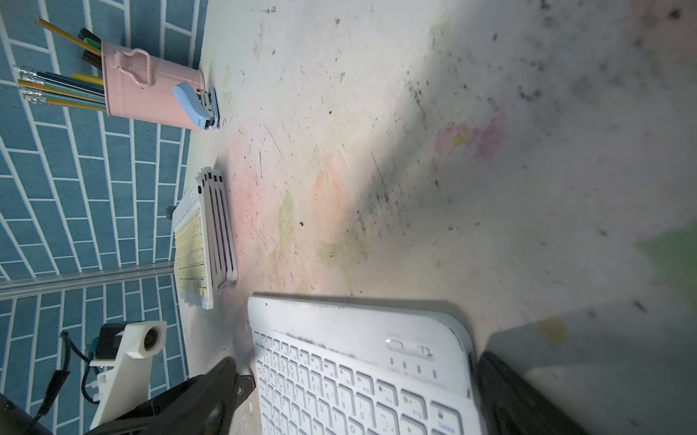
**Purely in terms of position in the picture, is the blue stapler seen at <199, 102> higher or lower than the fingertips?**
higher

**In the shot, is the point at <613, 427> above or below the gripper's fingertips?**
below

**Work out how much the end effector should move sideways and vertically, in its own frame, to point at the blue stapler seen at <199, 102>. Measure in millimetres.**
left by 211 and up by 79

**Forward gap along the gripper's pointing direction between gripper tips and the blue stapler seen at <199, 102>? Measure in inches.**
12.0

